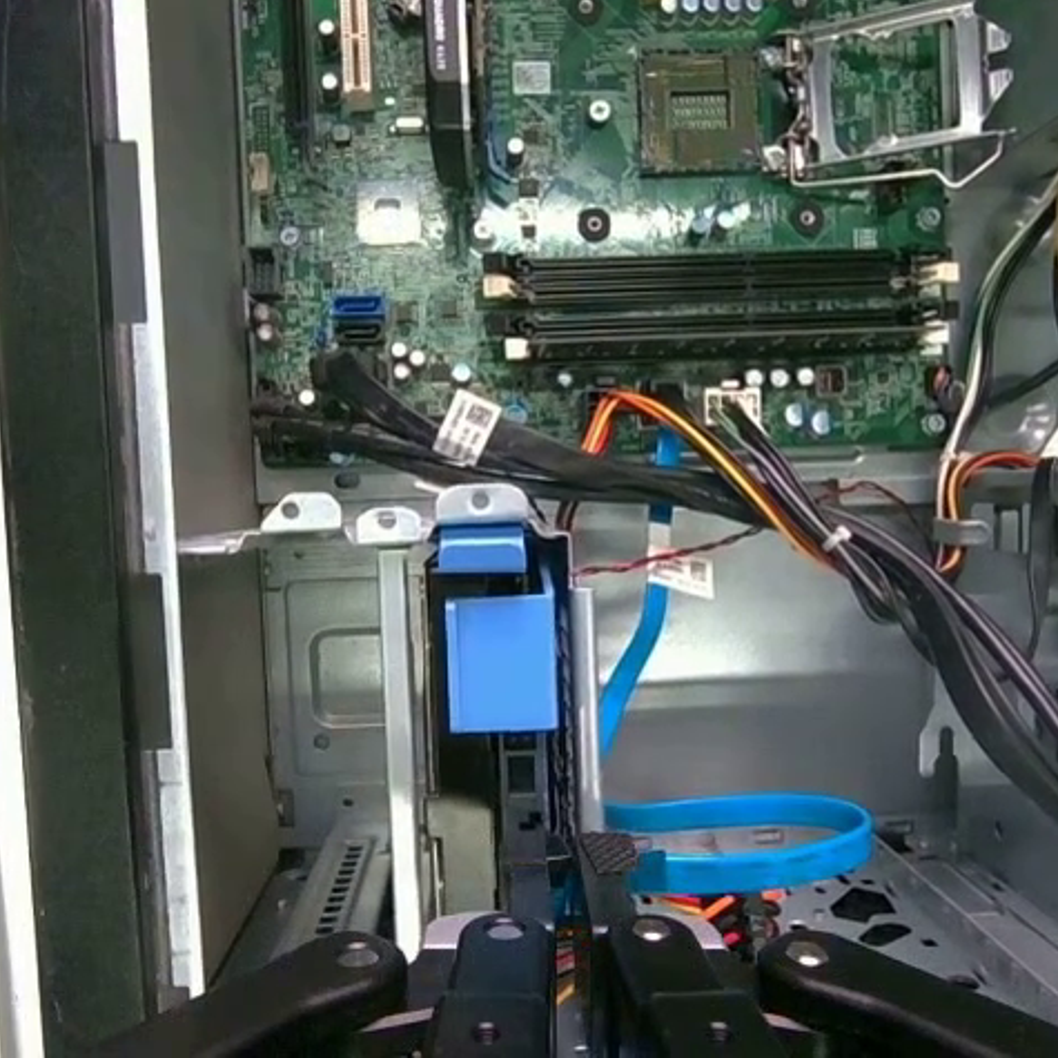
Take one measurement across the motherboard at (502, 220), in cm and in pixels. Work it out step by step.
Real size ≈ 24.3 cm
Opposite edges: (246, 220), (943, 220)
Apparent size = 943 - 246 = 697 px
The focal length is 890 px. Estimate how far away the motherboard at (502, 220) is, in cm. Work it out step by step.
Distance from the camera = focal length × real size / apparent size = 890 × 24.3 / 697 = 31.0 cm
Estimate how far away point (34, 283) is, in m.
0.15
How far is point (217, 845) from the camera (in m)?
0.24
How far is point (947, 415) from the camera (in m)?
0.31
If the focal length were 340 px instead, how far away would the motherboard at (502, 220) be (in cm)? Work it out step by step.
Distance from the camera = focal length × real size / apparent size = 340 × 24.3 / 697 = 11.9 cm
